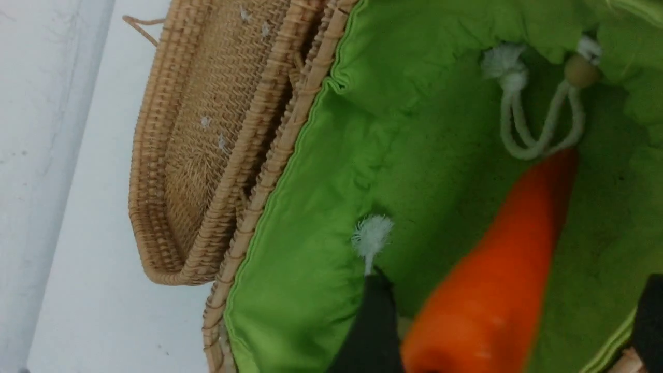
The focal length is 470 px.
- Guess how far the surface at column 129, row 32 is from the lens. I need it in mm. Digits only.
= 443
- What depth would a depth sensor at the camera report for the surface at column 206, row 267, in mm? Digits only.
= 253
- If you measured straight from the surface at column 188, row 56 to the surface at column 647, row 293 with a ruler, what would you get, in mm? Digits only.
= 309
